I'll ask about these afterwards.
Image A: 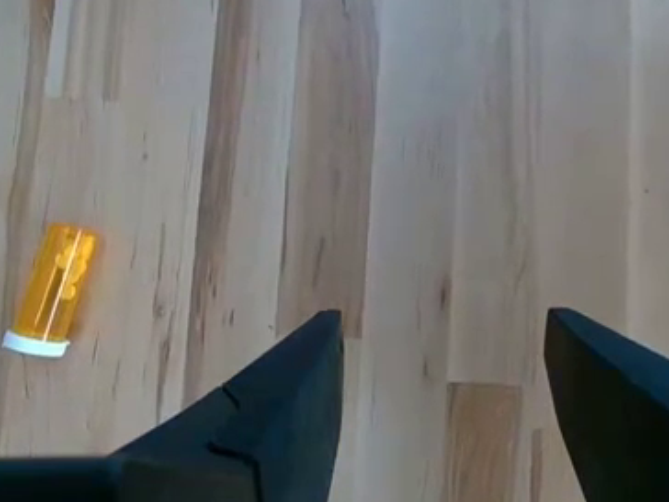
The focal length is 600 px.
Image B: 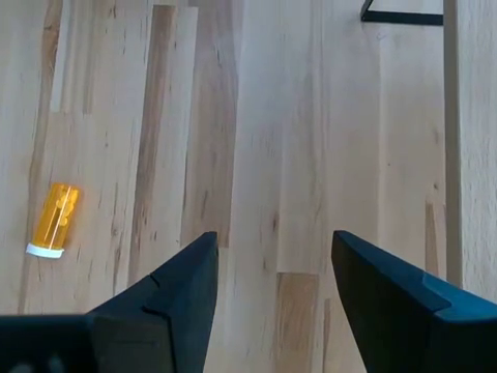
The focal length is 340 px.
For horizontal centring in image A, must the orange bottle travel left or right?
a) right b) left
a)
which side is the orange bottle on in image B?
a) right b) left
b)
